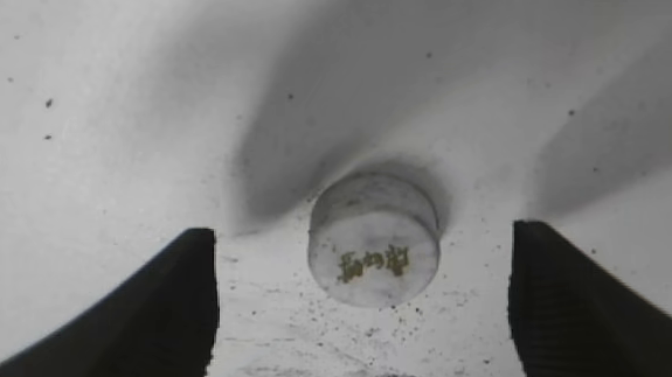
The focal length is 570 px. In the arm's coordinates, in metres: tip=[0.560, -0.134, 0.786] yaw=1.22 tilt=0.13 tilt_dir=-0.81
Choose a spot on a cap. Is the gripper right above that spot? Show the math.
Cap: pixel (373, 239)
Where the gripper would land: (366, 268)
Offset right in the picture ≈ 0.002 m
Offset up in the picture ≈ 0.007 m
Picture right, in the arm's axes = (cos(yaw), sin(yaw)) = (cos(1.22), sin(1.22)) = (0.344, 0.939)
Picture up, in the arm's axes = (-sin(yaw), cos(yaw)) = (-0.939, 0.344)
Move = offset right × picture right + offset up × picture up = 0.002 × (0.344, 0.939) + 0.007 × (-0.939, 0.344) = (-0.006, 0.004) m
Goal = tip + move = (0.560, -0.134) + (-0.006, 0.004) = (0.554, -0.130) m
Length of the move = √((-0.006)² + 0.004²) = 0.007 m
Lined up (within 0.02 m)? 0.007 < 0.02, so yes
